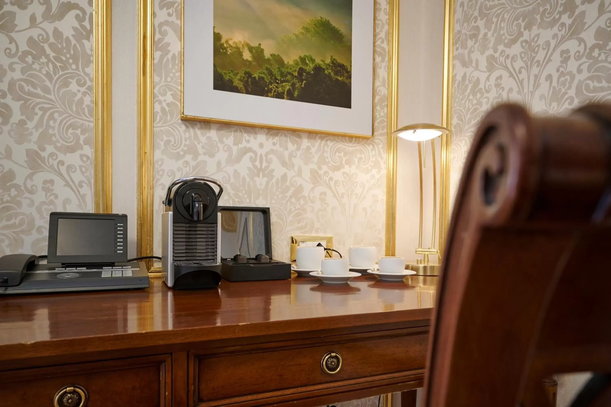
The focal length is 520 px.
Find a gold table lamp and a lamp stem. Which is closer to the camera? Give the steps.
Gold table lamp: pixel (420, 138), depth ≈ 155.3 cm
Lamp stem: pixel (433, 192), depth ≈ 172.9 cm
Depths: 155.3 < 172.9
Closer: gold table lamp
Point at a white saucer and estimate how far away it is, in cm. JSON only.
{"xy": [335, 277], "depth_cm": 129.6}
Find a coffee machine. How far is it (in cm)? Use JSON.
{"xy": [192, 233], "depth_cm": 120.2}
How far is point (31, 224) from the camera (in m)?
1.31
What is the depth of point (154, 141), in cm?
142.4
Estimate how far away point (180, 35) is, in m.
1.44
